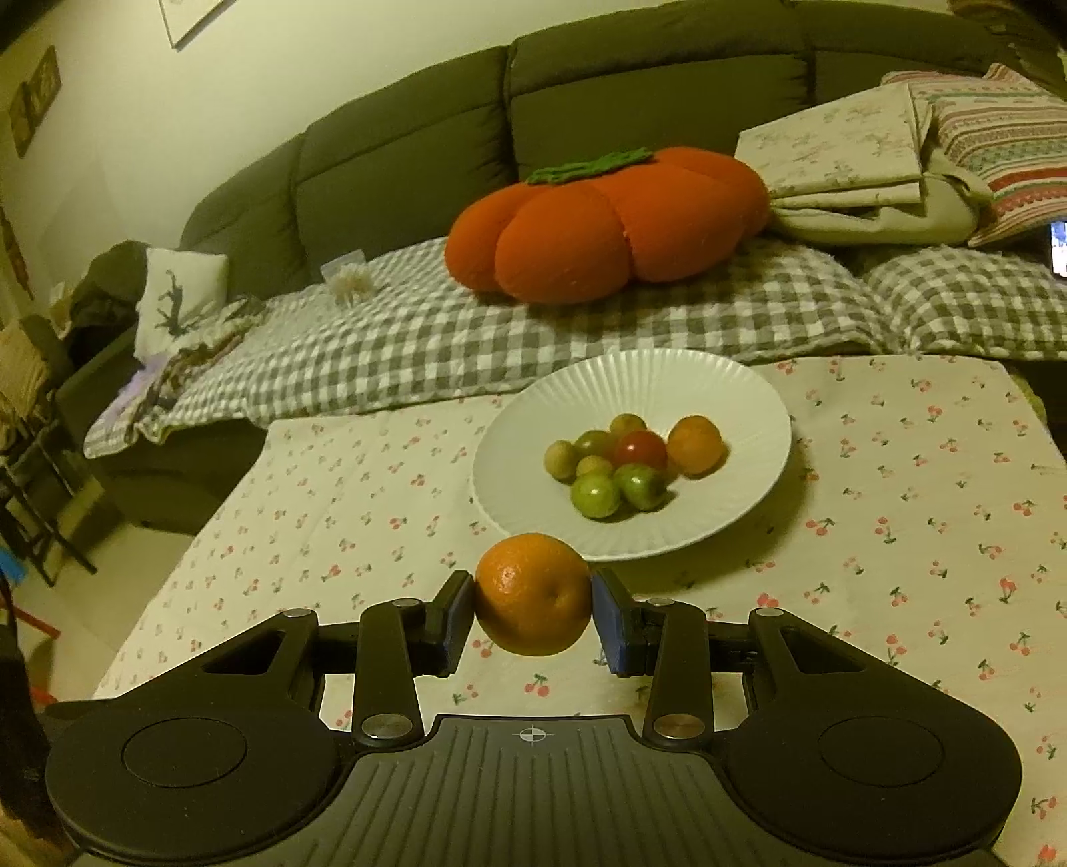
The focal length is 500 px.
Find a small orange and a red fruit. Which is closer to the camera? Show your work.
Small orange: at (531, 582), depth ≈ 12.9 cm
Red fruit: at (639, 447), depth ≈ 31.9 cm
Depths: 12.9 < 31.9
Answer: small orange
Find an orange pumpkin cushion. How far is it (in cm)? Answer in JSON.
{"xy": [665, 218], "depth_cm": 38.5}
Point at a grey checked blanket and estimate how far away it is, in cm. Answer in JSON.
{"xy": [424, 341], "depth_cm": 51.0}
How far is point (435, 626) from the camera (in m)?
0.098
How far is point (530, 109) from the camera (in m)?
0.794
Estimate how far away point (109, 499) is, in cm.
116.9
